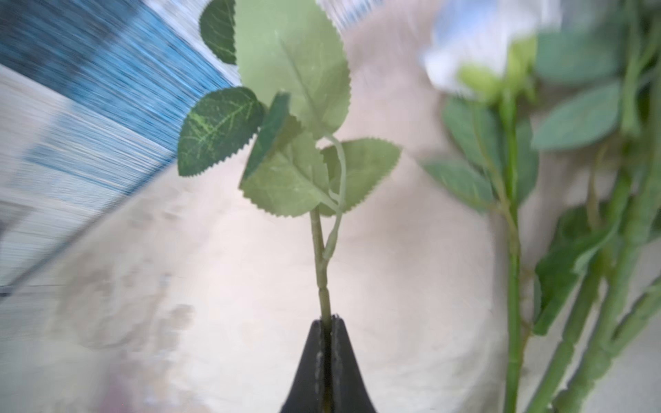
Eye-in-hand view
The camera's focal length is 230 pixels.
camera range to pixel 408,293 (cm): 14.6
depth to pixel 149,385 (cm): 23.1
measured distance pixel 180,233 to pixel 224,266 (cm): 8.7
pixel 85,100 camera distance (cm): 25.3
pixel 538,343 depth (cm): 11.5
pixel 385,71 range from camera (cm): 19.4
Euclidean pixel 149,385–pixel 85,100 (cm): 29.0
